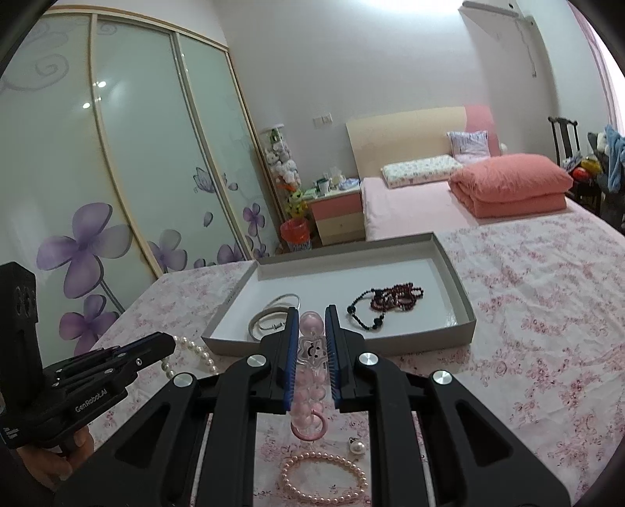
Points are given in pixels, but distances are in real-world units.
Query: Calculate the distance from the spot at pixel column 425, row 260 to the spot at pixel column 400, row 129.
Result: 198.8 cm.
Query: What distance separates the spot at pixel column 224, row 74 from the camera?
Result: 170.1 cm.
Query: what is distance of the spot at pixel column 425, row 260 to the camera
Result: 35.4 cm.
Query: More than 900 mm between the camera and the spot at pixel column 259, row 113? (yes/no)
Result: Yes.
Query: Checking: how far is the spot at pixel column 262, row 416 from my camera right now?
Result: 19.9 cm.
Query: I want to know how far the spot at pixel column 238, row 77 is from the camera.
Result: 189.6 cm.
